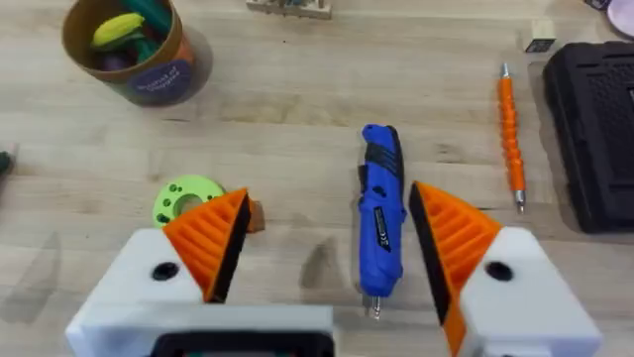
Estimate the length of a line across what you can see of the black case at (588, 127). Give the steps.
Physical size ≈ 22.8 cm
Edges: (588, 44), (588, 231)
Size in pixels = 231 − 44 = 187 px
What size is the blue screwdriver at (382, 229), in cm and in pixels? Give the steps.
Physical size ≈ 20.0 cm
Edges: (379, 125), (384, 296)
Size in pixels = √((384 − 379)² + (296 − 125)²) = 171 px
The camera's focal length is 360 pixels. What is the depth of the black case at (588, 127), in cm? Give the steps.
Depth = focal length × physical size / size in pixels = 360 × 22.8 / 187 = 43.9 cm
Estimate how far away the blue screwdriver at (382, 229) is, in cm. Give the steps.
Depth = focal length × physical size / size in pixels = 360 × 20.0 / 171 = 42.1 cm
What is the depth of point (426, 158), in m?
0.471
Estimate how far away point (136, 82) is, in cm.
43.5
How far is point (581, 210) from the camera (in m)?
0.424
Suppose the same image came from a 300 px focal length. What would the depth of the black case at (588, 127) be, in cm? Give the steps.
Depth = focal length × physical size / size in pixels = 300 × 22.8 / 187 = 36.6 cm
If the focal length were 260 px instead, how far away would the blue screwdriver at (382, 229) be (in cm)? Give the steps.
Depth = focal length × physical size / size in pixels = 260 × 20.0 / 171 = 30.4 cm
